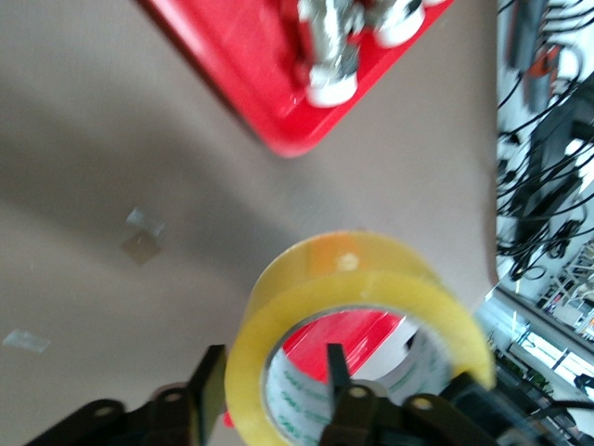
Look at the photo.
Prompt: how far away is point x=82, y=193 from the camera in this shot
Use inches. No need to be exact. Answer in a sentence.
Response: Point x=82, y=193 sits about 10 inches away.

Prompt: I need to know which is nearer the camera, point x=480, y=56 or point x=406, y=428. Answer in a sentence.
Response: The nearer one is point x=406, y=428.

Prompt: is point x=434, y=85 nearer to camera compared to point x=484, y=393
Response: no

